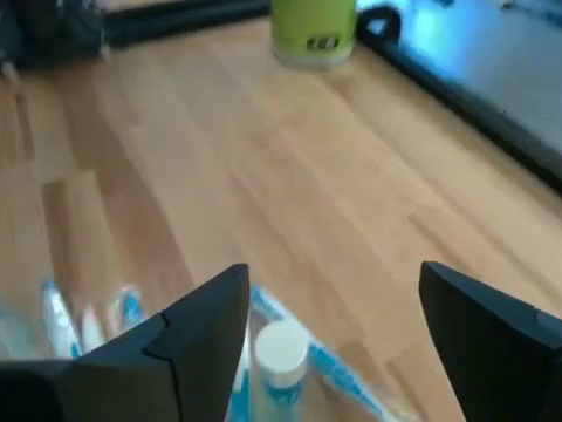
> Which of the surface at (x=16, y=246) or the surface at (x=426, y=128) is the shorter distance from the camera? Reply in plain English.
Comparing the surface at (x=16, y=246) and the surface at (x=426, y=128), the smaller distance from the camera belongs to the surface at (x=16, y=246).
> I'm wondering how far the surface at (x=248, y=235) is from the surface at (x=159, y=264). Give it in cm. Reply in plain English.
From the surface at (x=159, y=264) to the surface at (x=248, y=235) it is 6.9 centimetres.
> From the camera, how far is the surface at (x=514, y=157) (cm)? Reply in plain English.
The picture puts the surface at (x=514, y=157) at a depth of 35.4 centimetres.
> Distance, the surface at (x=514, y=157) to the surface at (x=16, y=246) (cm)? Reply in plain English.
The straight-line distance between the surface at (x=514, y=157) and the surface at (x=16, y=246) is 43.8 centimetres.
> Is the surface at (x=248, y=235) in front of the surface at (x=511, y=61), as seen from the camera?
Yes.
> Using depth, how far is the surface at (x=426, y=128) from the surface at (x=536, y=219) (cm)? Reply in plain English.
Between the surface at (x=426, y=128) and the surface at (x=536, y=219), the distance is 14.0 centimetres.
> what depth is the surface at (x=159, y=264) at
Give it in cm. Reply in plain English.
From the lens, the surface at (x=159, y=264) is about 28.6 centimetres away.
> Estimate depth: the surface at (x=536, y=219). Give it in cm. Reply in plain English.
The range from the camera to the surface at (x=536, y=219) is 30.6 centimetres.
